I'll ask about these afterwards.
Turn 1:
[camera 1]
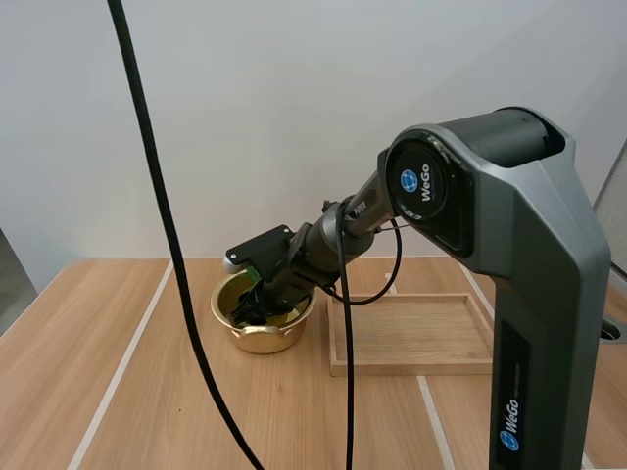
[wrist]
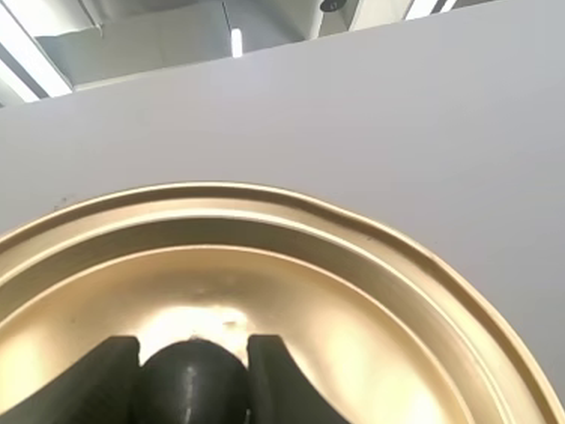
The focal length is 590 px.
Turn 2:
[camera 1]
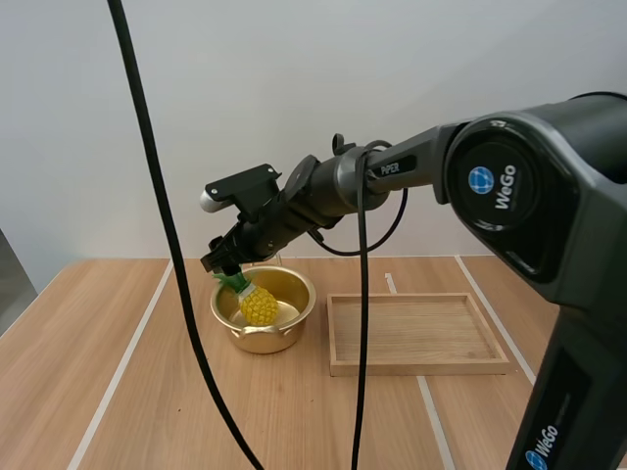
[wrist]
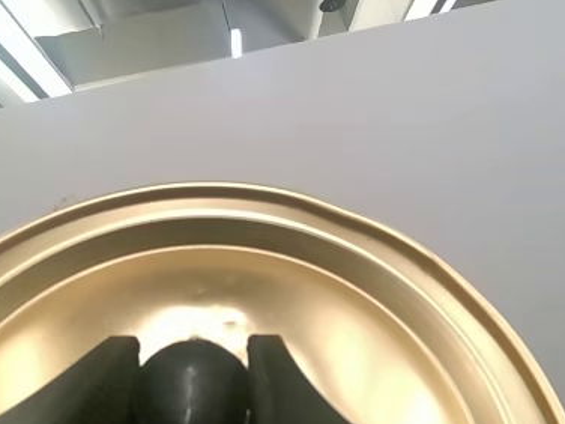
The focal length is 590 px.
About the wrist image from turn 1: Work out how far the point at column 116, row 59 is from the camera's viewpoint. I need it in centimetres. Looks like 311.7 centimetres.
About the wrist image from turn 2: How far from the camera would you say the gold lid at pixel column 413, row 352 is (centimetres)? Maybe 15.2 centimetres.
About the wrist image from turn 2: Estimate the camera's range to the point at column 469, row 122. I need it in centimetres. Looks like 40.5 centimetres.
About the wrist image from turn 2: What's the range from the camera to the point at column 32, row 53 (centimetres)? Approximately 257.2 centimetres.
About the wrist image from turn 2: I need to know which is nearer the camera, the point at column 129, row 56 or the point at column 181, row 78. the point at column 181, row 78
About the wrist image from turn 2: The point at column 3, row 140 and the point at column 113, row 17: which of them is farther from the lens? The point at column 113, row 17.
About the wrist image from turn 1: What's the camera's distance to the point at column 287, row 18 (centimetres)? 311.1 centimetres, roughly.
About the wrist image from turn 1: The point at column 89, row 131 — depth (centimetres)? The depth is 40.9 centimetres.
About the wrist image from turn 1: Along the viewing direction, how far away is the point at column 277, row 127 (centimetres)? 40.8 centimetres from the camera.
